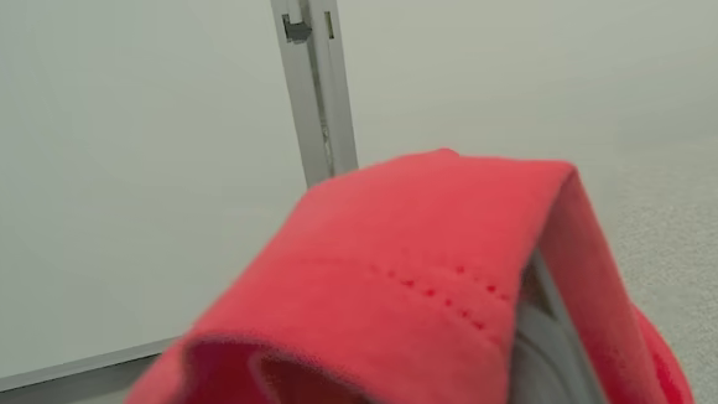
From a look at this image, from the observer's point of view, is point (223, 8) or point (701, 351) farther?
point (223, 8)

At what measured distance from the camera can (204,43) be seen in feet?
2.518

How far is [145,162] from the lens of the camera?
81.3 cm

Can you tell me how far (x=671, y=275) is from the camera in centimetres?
38.0

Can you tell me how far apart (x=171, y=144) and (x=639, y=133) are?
2.214ft

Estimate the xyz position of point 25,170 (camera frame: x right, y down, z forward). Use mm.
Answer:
(-396, -39, 794)

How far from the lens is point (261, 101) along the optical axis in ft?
2.644

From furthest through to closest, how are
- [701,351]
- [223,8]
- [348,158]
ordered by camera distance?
[348,158] > [223,8] > [701,351]

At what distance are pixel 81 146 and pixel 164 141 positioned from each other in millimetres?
93

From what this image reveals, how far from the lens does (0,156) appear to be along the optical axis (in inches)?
30.85

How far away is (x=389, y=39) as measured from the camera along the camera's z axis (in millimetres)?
794

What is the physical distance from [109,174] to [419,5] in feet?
1.459

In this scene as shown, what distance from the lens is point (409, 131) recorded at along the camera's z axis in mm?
848

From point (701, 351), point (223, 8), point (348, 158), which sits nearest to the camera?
point (701, 351)

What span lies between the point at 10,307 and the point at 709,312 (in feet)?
2.750

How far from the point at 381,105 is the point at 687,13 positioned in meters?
0.474

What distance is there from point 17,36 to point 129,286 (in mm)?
340

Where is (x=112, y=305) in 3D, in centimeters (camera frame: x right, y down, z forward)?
(-32.6, 13.8, 88.1)

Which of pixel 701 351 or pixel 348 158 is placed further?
pixel 348 158

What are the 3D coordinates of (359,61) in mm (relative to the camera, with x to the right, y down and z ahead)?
(2, -184, 801)

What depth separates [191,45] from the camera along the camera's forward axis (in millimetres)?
767

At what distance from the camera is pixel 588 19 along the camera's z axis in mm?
810
